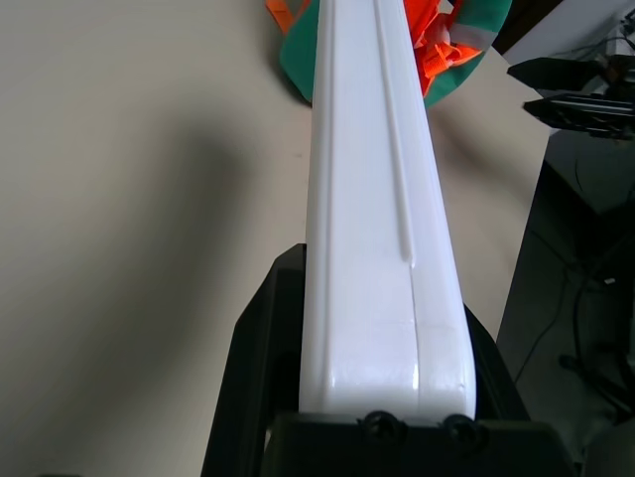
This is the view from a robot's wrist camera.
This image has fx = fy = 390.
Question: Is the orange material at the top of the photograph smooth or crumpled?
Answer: The orange material is crumpled.

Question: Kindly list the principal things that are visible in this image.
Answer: A long white object, a black gripper, a green and orange item, a pale surface, black equipment and cables.

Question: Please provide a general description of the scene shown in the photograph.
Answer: A long, smooth white object is positioned at the black gripper, above a pale, plain surface. Beyond its far end lies an item of green and bright orange material with a greyish band. To the right, past the edge of the surface, there is a darker area containing black equipment and cables.

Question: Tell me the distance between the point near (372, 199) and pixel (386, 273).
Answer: 1.9 cm.

